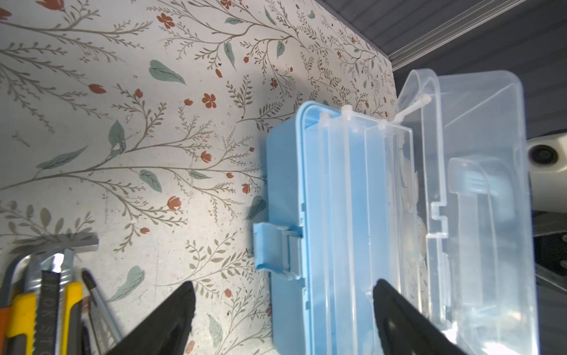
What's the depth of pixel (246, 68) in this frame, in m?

0.262 meters.

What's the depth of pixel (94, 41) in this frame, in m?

0.164 meters.

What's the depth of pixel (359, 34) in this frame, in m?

0.504 meters.

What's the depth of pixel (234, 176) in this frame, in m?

0.230 meters.

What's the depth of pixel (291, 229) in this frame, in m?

0.194 meters.

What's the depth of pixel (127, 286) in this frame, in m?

0.157 meters.

